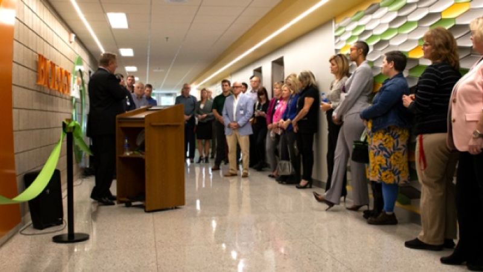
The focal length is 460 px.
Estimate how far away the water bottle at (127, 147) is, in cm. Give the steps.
Edge pixels: (127, 137), (127, 155)
Physical span ~ 19.7 cm
Apparent span = 155 - 137 = 18 px
Depth = focal length * physical span / apparent span = 460 * 19.7 / 18 = 503.4 cm
